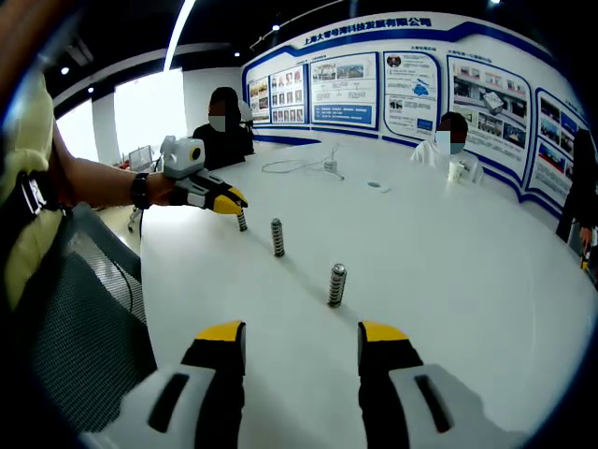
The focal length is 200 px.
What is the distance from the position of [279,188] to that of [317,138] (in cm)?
267.3

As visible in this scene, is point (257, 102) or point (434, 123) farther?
point (257, 102)

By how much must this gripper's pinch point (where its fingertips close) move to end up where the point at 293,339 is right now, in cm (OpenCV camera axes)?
(-1.3, 4.7, 5.2)

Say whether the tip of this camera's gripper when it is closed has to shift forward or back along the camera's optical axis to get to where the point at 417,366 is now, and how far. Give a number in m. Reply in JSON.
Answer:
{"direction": "back", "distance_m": 0.067}

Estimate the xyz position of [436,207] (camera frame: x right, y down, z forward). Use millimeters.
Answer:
(351, -62, 425)

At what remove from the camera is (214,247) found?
307mm

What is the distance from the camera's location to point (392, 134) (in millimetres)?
1903

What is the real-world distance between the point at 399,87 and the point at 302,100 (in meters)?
1.65

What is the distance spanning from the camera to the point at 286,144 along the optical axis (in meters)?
3.43

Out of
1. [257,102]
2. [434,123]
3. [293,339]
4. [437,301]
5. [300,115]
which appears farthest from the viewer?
[257,102]

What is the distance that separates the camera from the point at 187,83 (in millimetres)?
2865

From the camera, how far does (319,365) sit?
0.501 ft

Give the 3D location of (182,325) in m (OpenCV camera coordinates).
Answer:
(-0.141, 0.111, 0.181)

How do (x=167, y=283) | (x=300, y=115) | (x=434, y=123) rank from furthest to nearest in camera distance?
1. (x=300, y=115)
2. (x=434, y=123)
3. (x=167, y=283)

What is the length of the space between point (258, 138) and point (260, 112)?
63.3cm

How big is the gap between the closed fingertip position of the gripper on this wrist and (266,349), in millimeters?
79

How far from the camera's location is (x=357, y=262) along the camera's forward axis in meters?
0.27

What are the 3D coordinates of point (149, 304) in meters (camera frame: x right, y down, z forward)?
(-0.212, 0.102, 0.198)

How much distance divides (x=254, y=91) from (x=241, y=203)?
14.643 ft

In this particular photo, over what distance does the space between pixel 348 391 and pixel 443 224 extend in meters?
0.39

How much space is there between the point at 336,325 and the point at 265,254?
0.15m

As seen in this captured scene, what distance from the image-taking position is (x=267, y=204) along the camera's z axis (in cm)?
43.9

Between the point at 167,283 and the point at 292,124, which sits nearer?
the point at 167,283

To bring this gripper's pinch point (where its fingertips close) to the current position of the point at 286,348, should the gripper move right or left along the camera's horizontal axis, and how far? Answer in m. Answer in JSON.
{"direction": "left", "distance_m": 0.020}

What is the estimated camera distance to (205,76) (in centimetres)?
304.1

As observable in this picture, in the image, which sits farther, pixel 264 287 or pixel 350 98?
pixel 350 98

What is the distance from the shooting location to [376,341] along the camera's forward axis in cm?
8.3
